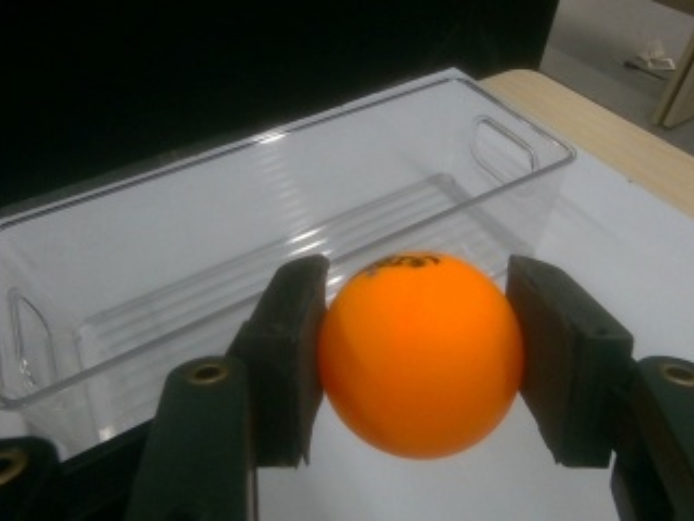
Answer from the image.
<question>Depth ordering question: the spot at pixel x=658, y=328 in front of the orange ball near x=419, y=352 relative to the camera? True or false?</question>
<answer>false</answer>
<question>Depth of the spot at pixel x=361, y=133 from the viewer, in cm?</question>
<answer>27.3cm</answer>
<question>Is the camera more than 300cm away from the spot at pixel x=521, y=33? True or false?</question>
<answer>false</answer>
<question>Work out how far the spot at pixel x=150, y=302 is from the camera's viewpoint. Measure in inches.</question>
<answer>10.6in</answer>
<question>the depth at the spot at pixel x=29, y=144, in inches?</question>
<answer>37.7in</answer>
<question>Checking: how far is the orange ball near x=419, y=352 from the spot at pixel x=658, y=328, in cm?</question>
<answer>23.1cm</answer>
